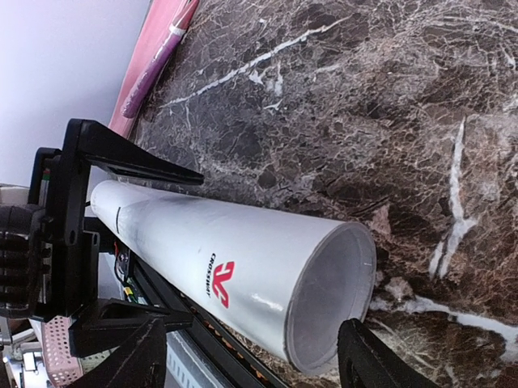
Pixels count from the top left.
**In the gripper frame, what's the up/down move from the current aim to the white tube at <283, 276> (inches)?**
1.0 in up.

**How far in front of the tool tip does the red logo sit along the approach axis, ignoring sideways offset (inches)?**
0.9 in.

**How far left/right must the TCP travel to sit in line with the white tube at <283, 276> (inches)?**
0.4 in right.

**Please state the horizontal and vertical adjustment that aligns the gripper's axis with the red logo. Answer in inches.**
0.5 in left; 0.5 in up.

